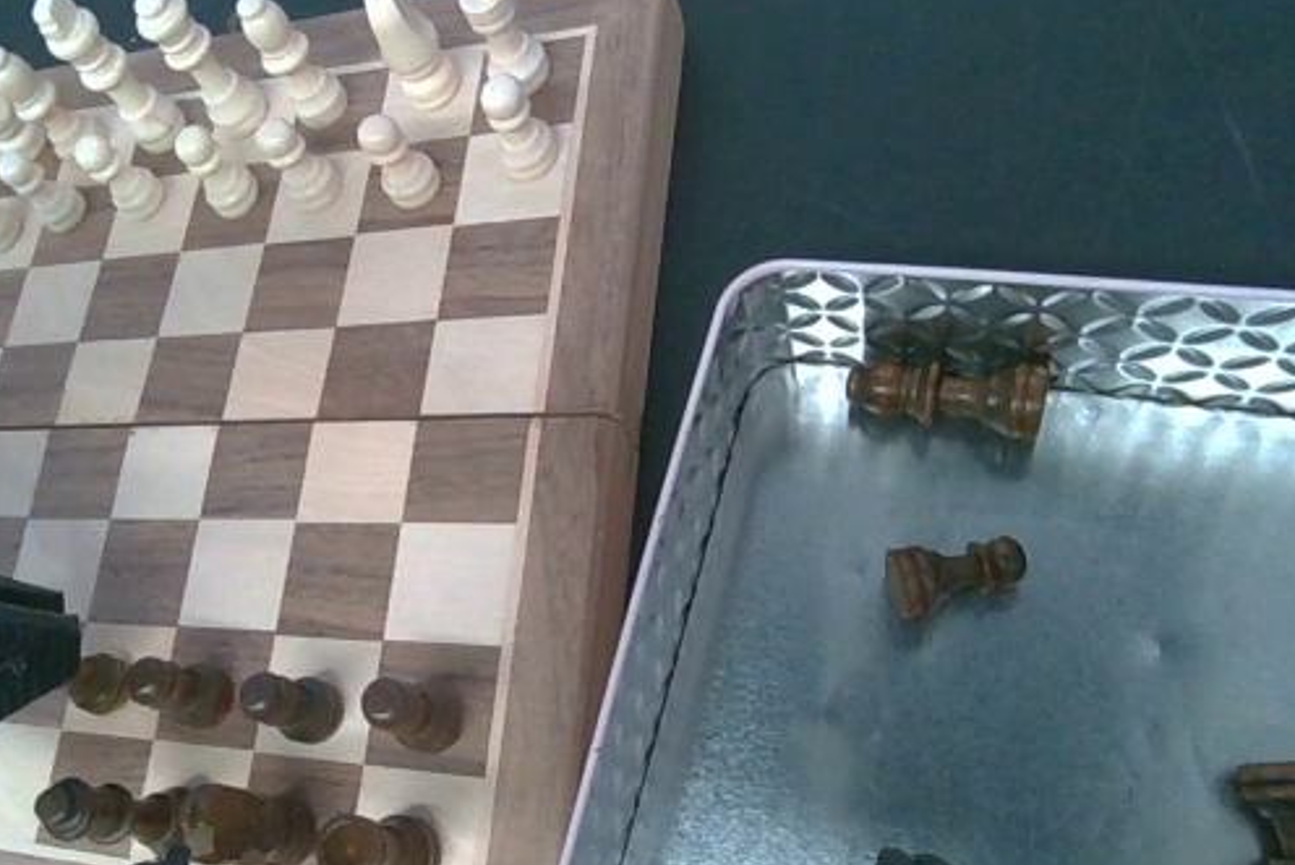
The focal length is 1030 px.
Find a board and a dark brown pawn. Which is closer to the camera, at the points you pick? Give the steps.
Board: pixel (291, 440), depth ≈ 27.4 cm
Dark brown pawn: pixel (922, 581), depth ≈ 21.8 cm
Depths: 21.8 < 27.4
Answer: dark brown pawn
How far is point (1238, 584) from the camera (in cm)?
21.0
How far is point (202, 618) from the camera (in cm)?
26.7
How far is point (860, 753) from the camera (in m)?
0.23
